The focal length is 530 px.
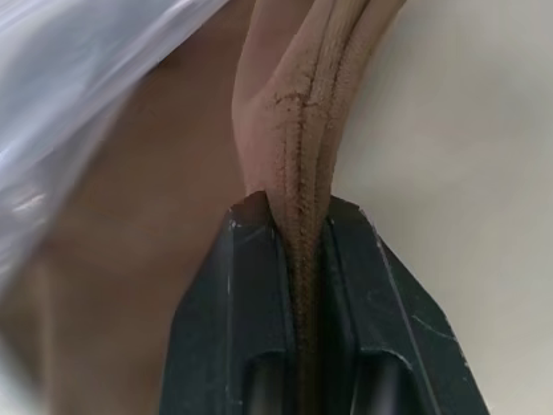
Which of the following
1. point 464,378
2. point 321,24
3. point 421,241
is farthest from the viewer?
point 421,241

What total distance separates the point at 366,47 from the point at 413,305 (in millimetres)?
46

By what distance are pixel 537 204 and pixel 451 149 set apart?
0.075 feet

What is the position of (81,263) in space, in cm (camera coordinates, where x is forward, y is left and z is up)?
(15.5, 5.9, -1.7)

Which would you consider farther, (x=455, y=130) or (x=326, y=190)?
(x=455, y=130)

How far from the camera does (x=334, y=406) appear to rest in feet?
0.225

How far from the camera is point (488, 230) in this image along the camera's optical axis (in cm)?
12.2

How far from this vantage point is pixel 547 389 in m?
0.110

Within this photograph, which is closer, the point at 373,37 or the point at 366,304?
the point at 366,304

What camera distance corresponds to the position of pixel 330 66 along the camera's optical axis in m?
0.083

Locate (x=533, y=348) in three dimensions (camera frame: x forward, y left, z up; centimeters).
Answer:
(11.3, -5.4, -2.9)

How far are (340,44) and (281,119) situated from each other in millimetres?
18

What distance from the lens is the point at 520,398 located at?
0.112 metres

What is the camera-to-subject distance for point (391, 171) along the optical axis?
133 millimetres

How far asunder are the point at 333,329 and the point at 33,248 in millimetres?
125

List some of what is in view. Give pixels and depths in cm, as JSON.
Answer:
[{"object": "cap", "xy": [325, 117], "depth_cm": 8.0}]

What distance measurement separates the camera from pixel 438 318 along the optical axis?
0.066m

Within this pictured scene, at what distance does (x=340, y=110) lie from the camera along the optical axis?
8.2 centimetres
